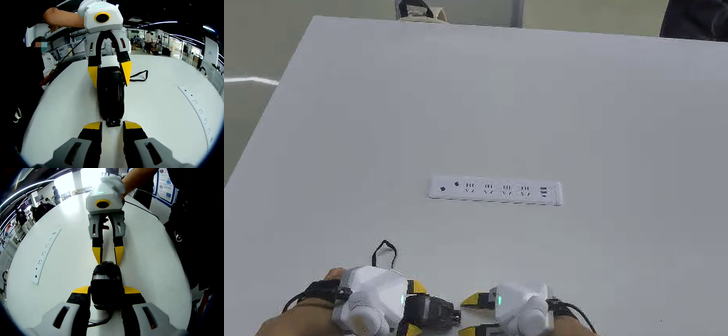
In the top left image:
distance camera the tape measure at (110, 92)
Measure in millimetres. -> I'd say 111 mm.
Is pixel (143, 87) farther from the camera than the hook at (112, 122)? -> yep
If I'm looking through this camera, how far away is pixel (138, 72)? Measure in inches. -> Estimated at 11.5 in.
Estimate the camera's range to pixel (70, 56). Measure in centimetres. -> That's 104.7 cm.
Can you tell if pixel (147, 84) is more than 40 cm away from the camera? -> nope
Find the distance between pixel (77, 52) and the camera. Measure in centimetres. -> Estimated at 116.3 cm.
